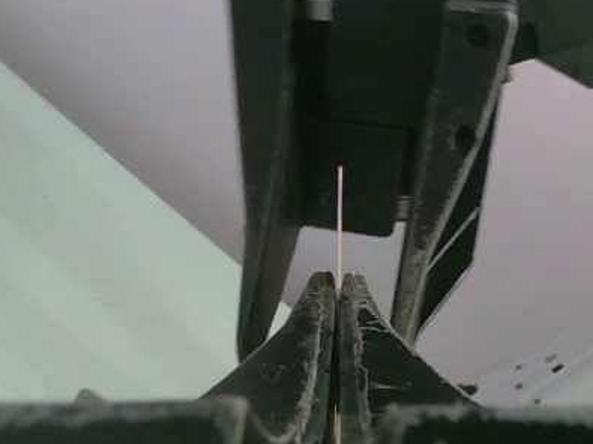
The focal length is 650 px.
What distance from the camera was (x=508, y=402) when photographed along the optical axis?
443 mm

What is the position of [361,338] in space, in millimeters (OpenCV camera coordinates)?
(10, 18, 101)

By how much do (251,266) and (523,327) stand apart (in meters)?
0.642

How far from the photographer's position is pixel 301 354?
9.5 cm

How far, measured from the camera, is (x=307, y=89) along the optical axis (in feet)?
0.759

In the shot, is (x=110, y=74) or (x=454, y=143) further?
(x=110, y=74)

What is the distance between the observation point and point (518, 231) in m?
0.730

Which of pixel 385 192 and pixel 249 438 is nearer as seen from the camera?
pixel 249 438

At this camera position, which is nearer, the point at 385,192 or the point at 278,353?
the point at 278,353

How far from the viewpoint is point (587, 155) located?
689mm

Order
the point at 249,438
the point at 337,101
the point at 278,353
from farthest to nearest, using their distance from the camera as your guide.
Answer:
1. the point at 337,101
2. the point at 278,353
3. the point at 249,438

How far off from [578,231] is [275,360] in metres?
0.705

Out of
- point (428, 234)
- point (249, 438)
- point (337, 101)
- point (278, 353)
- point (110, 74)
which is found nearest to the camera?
point (249, 438)

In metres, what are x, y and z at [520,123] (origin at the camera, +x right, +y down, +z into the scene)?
(0.247, -0.108, 0.690)

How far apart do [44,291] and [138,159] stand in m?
0.308

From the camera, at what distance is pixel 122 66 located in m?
0.745

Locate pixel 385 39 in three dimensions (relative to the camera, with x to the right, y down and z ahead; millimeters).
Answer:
(30, -61, 213)

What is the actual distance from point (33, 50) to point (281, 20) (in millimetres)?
637

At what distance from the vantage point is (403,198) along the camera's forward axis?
0.247 m

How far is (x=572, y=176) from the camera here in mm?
699

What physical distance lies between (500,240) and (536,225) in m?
0.044

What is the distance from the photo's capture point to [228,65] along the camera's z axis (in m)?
0.724

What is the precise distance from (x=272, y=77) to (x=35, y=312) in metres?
0.334
